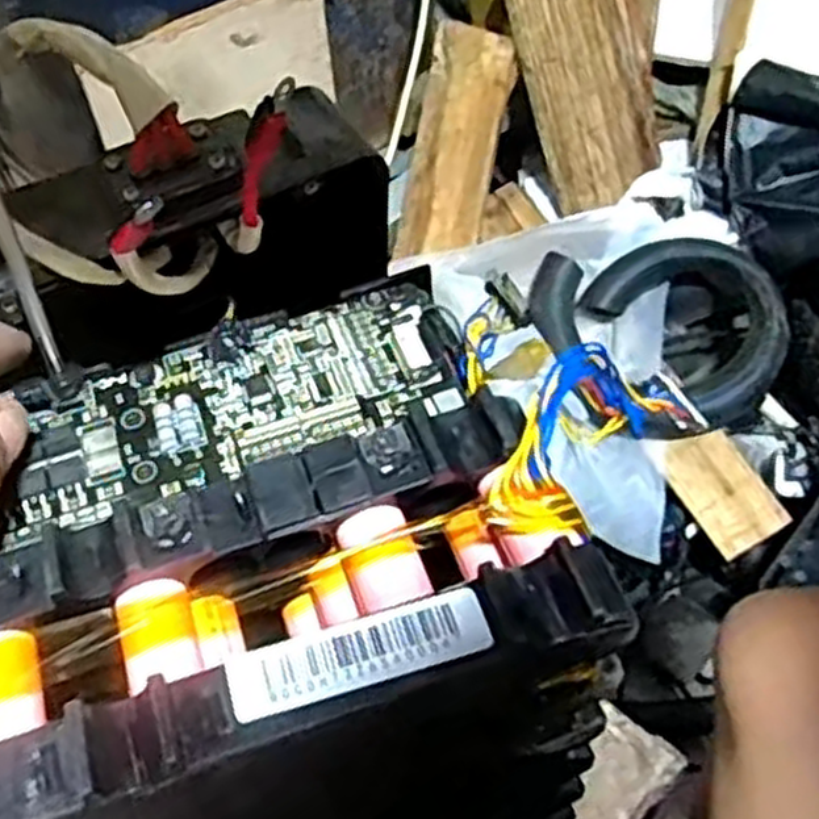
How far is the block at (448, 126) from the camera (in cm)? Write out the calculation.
Edges: (480, 27), (426, 256)
True span ~ 25.1 cm
Span in the image = sqrt((480 - 426)**2 + (256 - 27)**2) = 235 px
Focal length ~ 990 px
Distance = focal length * true span / span in the image = 990 * 25.1 / 235 = 105.7 cm
